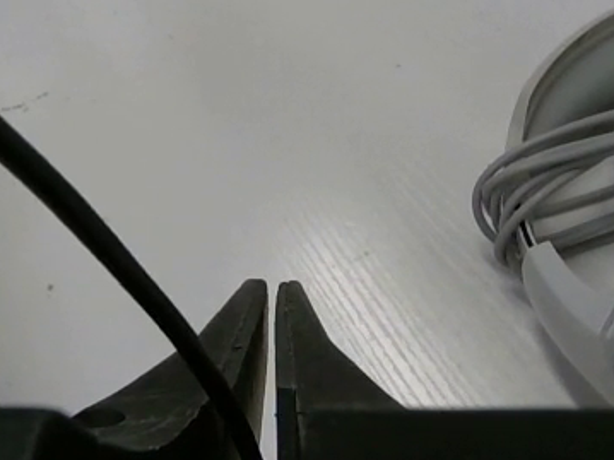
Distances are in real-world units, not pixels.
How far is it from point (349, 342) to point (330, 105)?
13.1cm

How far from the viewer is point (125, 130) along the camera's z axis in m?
0.383

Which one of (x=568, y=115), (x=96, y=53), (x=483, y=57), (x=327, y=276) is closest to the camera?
(x=568, y=115)

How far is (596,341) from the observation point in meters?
0.211

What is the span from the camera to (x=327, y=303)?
0.302 m

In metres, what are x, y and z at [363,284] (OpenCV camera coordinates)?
(0.025, 0.024, 0.302)

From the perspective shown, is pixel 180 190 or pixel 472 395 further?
pixel 180 190

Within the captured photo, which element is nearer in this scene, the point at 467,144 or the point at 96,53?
the point at 467,144

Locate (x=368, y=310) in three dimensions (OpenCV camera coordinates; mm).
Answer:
(27, 35, 296)

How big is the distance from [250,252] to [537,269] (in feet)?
0.460

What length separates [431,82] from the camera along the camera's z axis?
344mm

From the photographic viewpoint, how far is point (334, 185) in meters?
0.330

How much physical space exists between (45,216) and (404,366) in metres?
0.216

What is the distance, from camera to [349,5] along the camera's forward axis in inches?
15.13

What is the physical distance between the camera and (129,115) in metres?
0.388

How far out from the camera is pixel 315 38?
37.9cm

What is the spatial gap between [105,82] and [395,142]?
0.618 feet

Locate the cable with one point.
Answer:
(72, 209)
